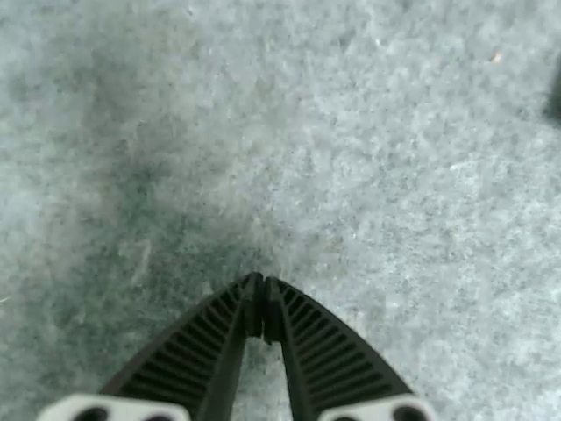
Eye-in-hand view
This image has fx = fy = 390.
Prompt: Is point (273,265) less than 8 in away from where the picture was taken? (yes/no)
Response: yes

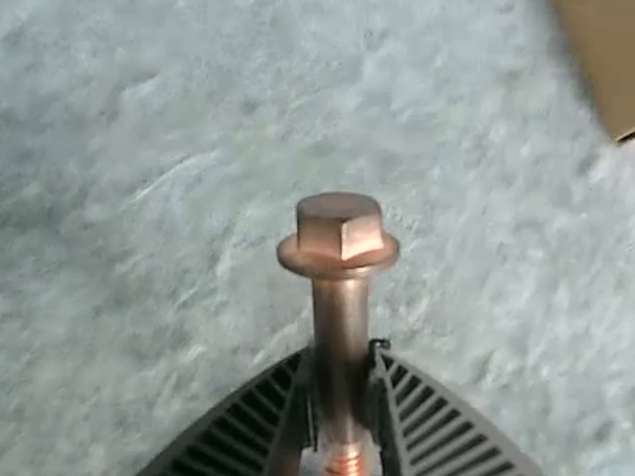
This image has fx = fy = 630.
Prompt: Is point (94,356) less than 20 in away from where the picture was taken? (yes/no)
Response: yes

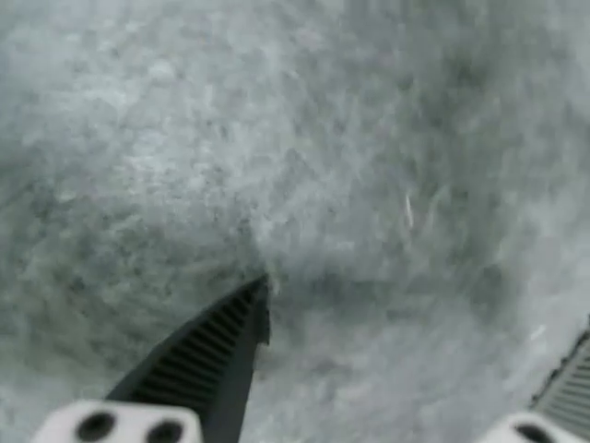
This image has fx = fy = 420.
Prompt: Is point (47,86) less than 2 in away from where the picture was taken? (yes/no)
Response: no

